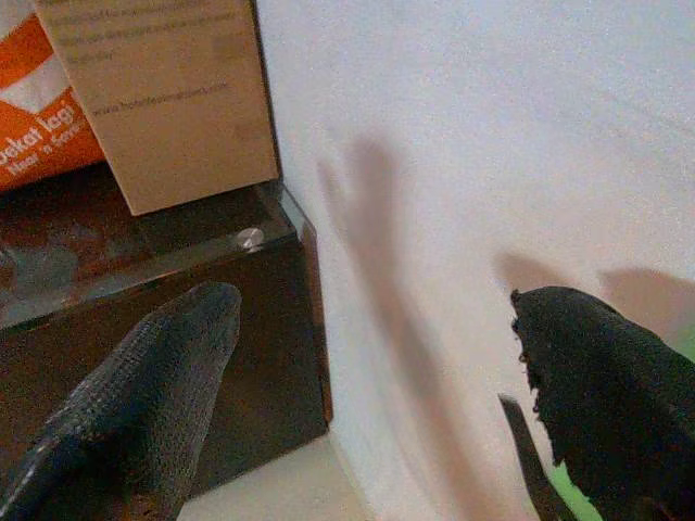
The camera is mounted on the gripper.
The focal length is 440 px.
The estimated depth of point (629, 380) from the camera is 0.07 metres.
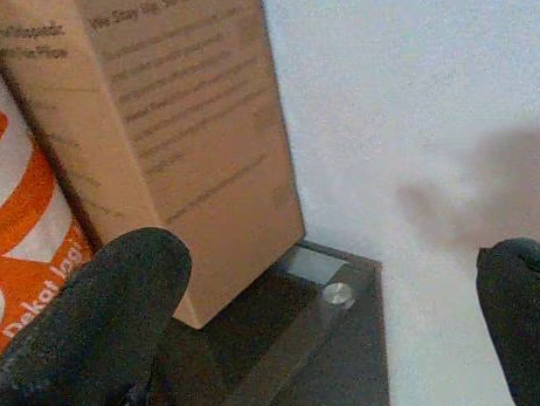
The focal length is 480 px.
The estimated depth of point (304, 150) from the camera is 0.48 metres.
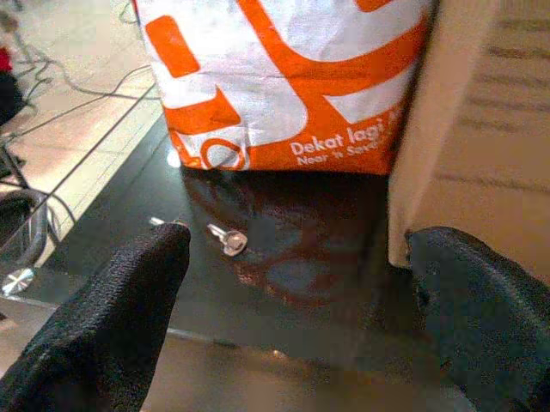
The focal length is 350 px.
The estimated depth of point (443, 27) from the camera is 0.26 metres.
